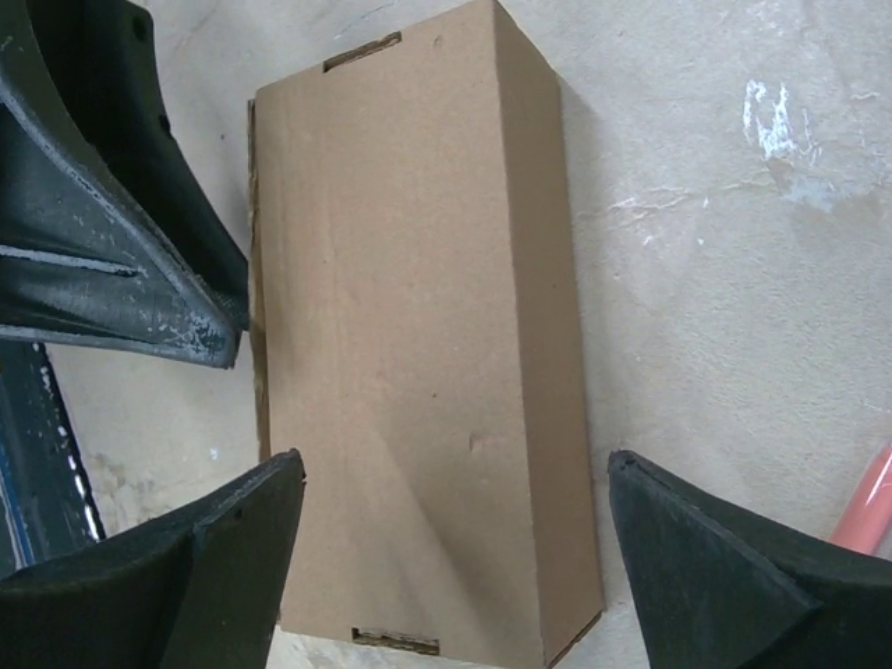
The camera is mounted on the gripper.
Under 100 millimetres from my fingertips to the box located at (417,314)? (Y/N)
Y

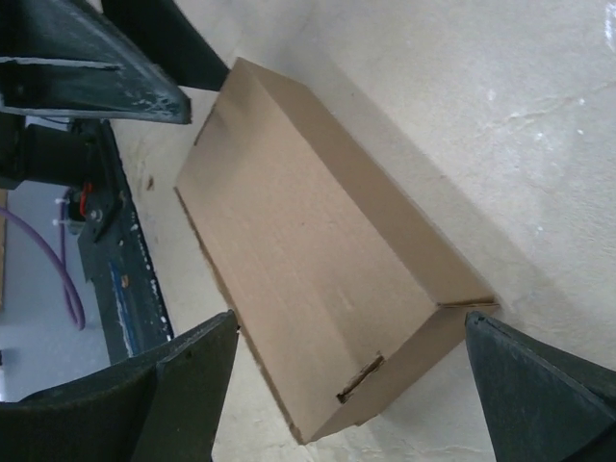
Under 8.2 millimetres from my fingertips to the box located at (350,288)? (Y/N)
N

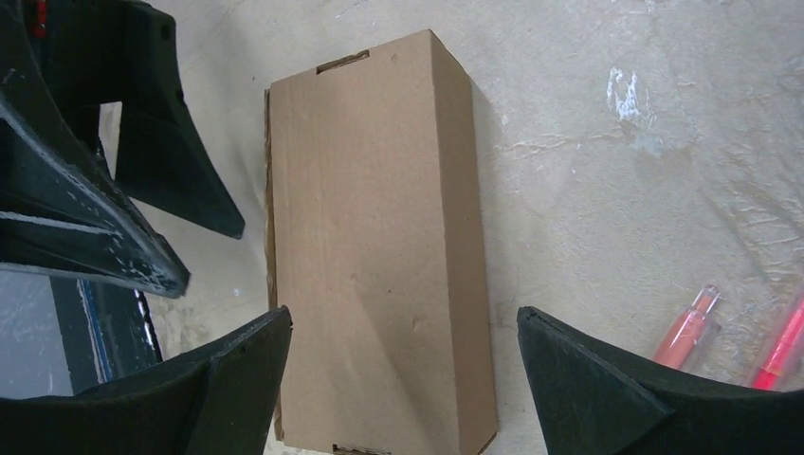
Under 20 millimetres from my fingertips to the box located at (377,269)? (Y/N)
N

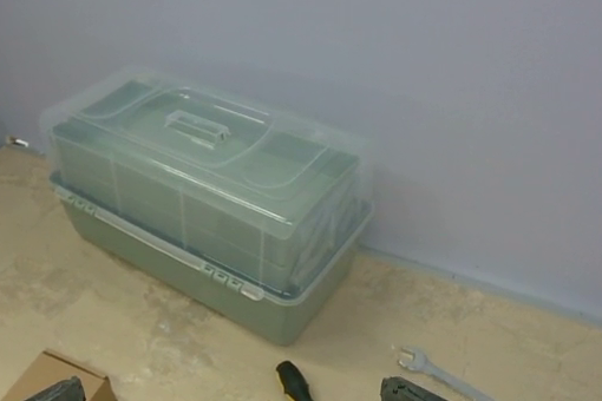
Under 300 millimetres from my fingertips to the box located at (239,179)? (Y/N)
N

